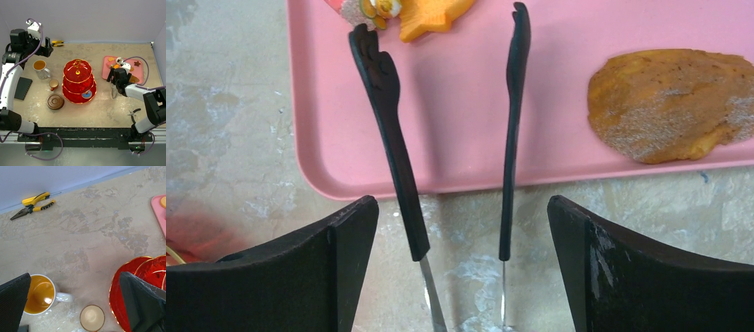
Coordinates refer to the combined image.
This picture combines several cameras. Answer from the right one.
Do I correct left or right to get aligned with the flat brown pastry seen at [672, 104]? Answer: Right
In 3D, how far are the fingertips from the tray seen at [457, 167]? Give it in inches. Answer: 1.6 inches
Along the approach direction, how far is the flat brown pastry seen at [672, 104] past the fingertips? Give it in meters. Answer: 0.037 meters
